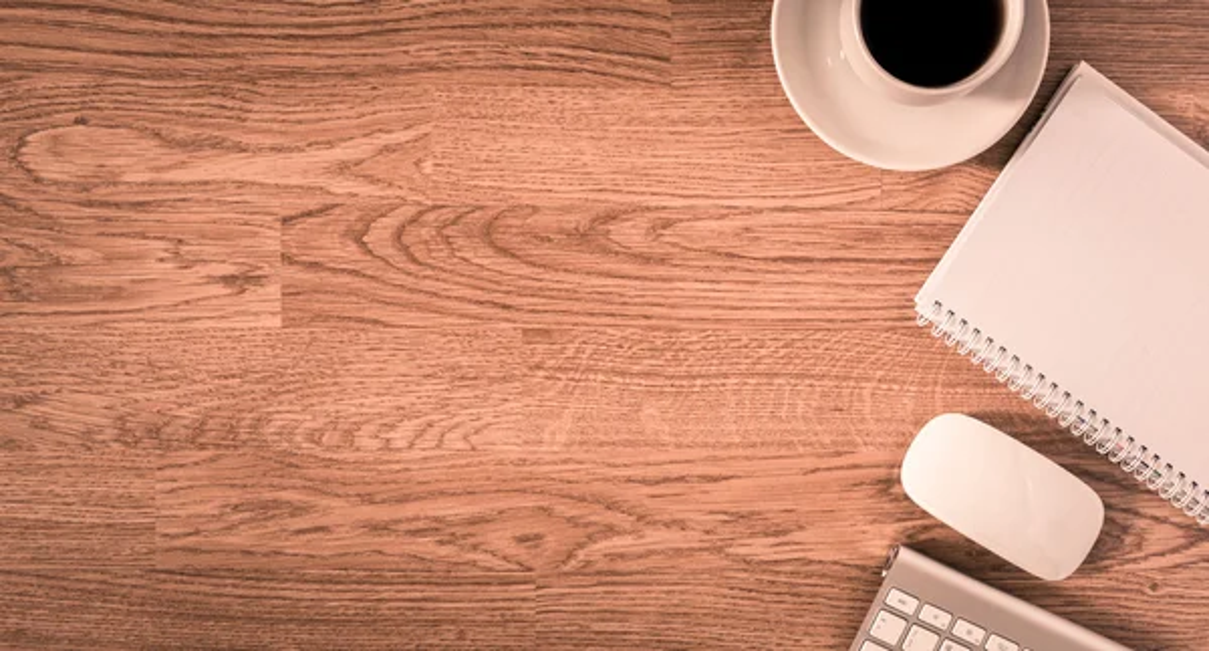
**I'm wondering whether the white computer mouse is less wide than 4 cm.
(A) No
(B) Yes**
A

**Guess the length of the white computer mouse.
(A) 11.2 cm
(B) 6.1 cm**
A

